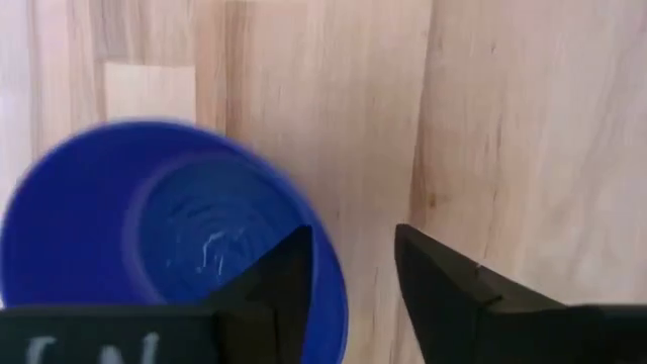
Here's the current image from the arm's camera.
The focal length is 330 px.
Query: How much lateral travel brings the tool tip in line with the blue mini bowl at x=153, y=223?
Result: The left-right offset of the blue mini bowl at x=153, y=223 with respect to the end effector is 8.0 cm left.
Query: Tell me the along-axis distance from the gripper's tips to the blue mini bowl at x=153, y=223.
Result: Ignoring sideways offset, the blue mini bowl at x=153, y=223 is ahead of the fingertips along the approach axis by 2.2 cm.
